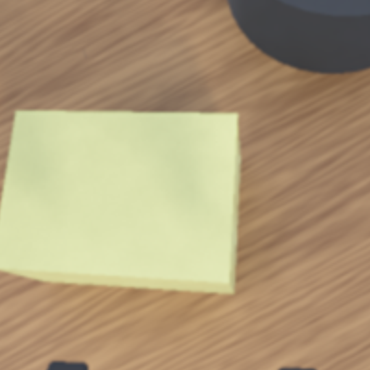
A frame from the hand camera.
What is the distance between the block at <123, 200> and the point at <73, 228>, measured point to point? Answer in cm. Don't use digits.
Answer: Two centimetres.
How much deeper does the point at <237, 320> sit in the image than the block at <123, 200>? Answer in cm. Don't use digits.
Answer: Three centimetres.
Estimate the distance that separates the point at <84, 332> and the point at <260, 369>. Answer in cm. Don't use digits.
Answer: Eight centimetres.
